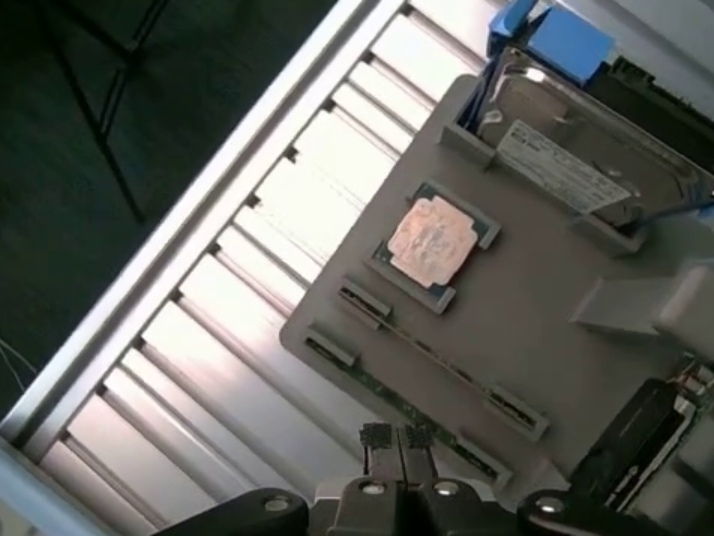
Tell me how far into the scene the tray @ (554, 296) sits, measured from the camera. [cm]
35.6
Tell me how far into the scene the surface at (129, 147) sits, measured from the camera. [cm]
127.1
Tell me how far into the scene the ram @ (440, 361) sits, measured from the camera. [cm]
34.2
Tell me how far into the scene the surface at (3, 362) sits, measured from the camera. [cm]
130.4
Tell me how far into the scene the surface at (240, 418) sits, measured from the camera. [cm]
38.0
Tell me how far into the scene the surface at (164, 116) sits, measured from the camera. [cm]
126.3
